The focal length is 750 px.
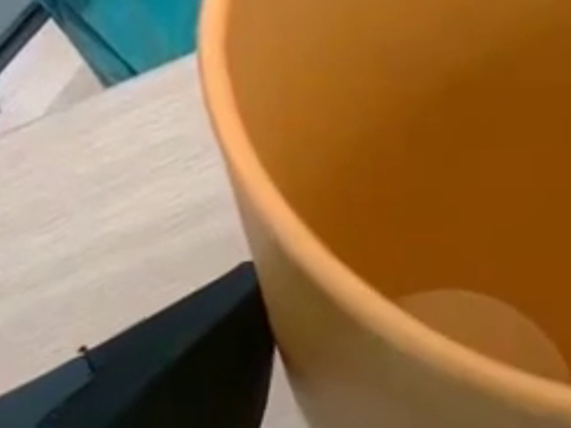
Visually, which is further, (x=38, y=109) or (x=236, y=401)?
(x=38, y=109)

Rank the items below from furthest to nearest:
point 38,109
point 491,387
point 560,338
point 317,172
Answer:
point 38,109
point 560,338
point 317,172
point 491,387

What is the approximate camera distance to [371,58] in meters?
0.102

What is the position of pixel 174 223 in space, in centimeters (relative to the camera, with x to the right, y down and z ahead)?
(-2.8, 0.2, 20.7)

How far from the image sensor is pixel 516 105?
115 mm

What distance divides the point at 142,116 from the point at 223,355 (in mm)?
154

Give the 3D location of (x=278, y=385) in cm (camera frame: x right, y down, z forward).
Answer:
(-0.1, 3.9, 17.6)

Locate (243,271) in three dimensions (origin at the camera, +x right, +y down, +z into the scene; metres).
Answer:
(-0.005, 0.008, 0.103)

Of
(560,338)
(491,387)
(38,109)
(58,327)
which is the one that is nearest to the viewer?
(491,387)

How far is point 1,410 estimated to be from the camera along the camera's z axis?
0.231 feet

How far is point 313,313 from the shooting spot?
63mm

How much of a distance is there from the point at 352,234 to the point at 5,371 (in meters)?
0.102

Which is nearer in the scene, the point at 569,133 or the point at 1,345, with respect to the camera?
the point at 569,133

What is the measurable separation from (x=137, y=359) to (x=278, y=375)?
0.102 meters

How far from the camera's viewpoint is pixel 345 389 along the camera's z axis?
0.073m

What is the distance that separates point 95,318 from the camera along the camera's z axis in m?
0.197

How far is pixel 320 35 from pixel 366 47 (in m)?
0.011

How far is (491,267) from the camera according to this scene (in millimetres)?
145

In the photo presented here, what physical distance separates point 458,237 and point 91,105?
137mm

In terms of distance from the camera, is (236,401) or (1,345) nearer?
(236,401)

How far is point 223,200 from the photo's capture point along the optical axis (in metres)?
0.208

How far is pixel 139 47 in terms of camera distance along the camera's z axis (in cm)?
31.4

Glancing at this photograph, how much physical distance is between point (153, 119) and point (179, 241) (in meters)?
0.045
